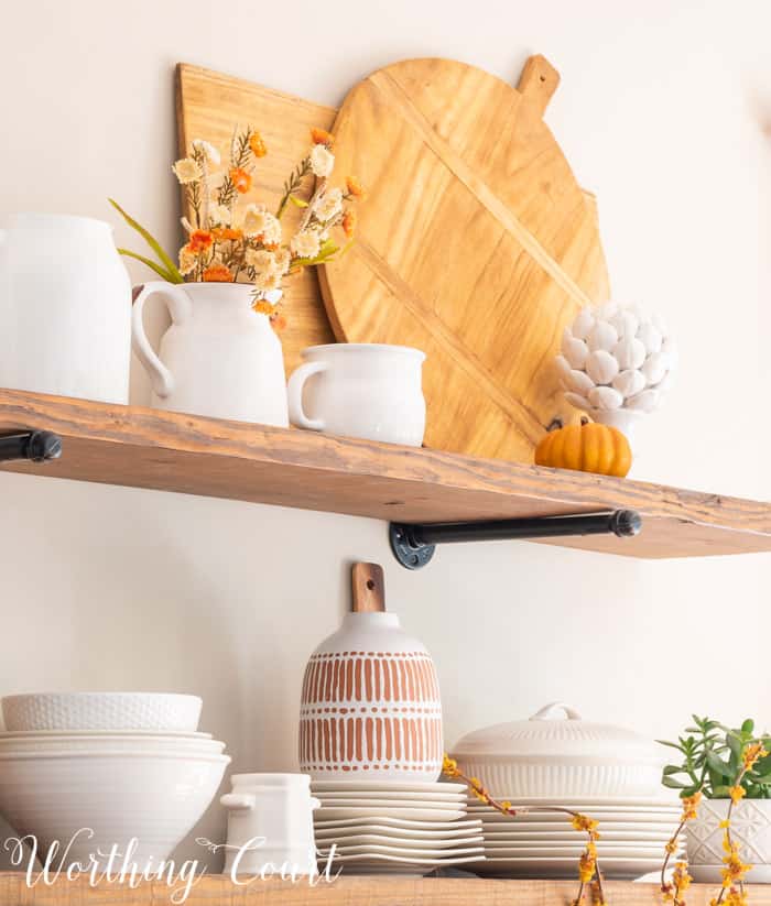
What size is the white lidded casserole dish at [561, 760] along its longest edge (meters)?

About 0.25 meters, I think.

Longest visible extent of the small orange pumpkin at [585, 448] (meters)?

0.11 meters or so.

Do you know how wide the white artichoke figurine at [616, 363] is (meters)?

About 0.16 meters, judging by the image.

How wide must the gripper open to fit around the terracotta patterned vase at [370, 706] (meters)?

0.16 meters

